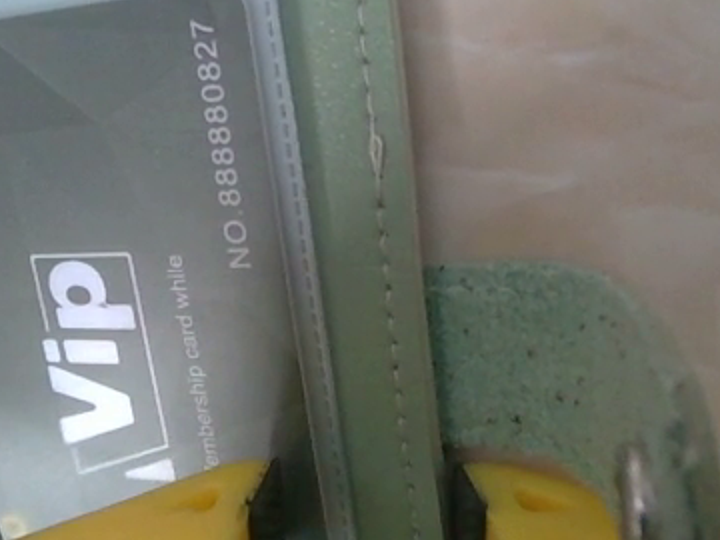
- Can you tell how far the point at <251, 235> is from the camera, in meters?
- around 0.086 m
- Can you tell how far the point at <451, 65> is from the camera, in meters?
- around 0.080 m
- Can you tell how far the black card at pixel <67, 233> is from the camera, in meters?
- around 0.093 m
